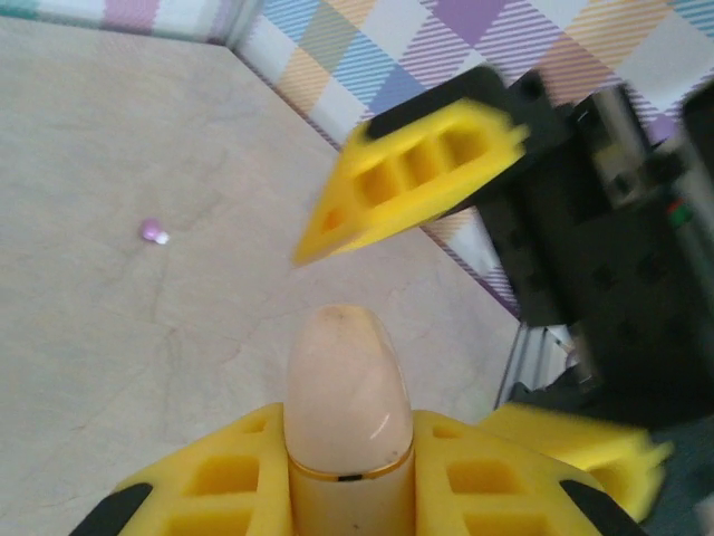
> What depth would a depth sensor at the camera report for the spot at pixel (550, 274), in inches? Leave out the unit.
5.6
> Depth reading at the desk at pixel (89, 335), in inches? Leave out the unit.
11.9
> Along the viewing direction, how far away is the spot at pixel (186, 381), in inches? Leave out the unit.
12.6
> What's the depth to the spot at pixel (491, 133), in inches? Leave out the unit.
4.1
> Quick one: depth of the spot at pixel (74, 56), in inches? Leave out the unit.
20.2
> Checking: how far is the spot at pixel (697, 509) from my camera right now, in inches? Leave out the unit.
3.8
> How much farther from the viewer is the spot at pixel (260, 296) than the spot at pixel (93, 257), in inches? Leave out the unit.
3.0
